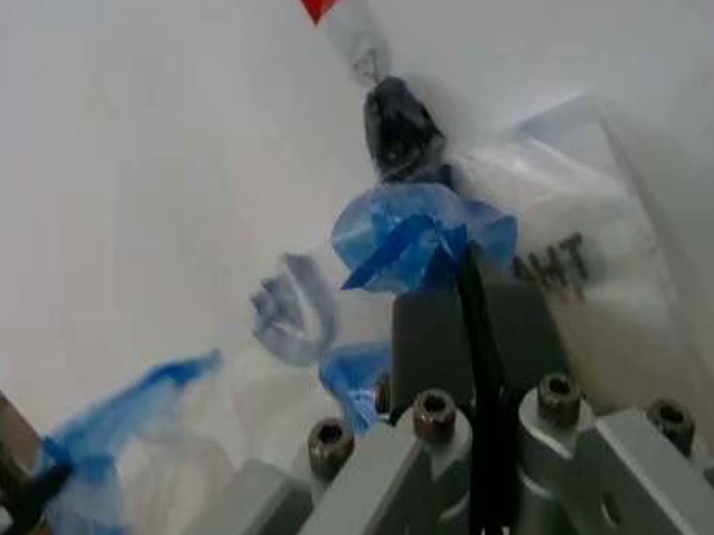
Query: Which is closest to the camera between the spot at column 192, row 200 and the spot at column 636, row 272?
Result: the spot at column 636, row 272
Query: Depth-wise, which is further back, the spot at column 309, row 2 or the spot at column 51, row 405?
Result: the spot at column 51, row 405
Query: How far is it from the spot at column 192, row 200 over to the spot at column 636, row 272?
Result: 44.7 cm
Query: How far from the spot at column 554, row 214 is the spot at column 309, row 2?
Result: 24.8 cm
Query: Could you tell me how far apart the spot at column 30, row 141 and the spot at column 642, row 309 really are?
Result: 66.4 cm
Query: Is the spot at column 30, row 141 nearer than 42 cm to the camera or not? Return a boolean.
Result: false
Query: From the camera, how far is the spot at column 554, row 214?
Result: 39.2 cm
